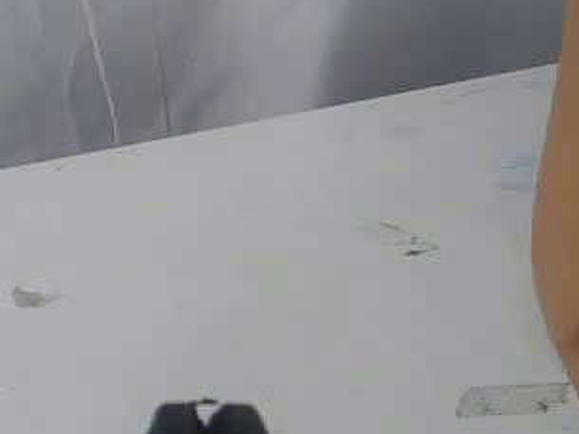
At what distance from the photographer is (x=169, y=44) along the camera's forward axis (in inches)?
31.76

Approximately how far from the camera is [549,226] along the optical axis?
401mm

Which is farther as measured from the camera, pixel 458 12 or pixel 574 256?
pixel 458 12

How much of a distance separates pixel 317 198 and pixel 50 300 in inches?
7.71

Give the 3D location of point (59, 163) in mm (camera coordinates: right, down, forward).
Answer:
(-181, -42, 723)

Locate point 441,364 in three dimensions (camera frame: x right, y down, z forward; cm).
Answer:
(7.1, 7.0, 45.1)

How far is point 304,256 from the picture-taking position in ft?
1.823

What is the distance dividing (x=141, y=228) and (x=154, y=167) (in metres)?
0.104

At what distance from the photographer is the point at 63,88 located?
79.6cm

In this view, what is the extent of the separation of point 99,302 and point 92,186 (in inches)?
6.90

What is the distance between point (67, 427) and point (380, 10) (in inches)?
20.94

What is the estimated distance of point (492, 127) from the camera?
721 mm

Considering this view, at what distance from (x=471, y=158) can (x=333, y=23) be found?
223mm

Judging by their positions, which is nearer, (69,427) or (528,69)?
(69,427)

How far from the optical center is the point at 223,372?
45.3 centimetres

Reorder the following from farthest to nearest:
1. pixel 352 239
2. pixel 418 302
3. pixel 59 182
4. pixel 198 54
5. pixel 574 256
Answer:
pixel 198 54 > pixel 59 182 > pixel 352 239 > pixel 418 302 > pixel 574 256

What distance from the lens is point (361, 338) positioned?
47.4 cm

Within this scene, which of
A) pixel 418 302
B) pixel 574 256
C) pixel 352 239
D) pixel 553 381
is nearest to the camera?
pixel 574 256

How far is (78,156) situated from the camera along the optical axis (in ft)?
2.459

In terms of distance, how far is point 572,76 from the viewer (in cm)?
38.4

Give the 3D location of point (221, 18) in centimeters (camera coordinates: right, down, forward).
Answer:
(-5.9, -17.3, 80.9)

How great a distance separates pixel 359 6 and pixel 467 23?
0.104 meters
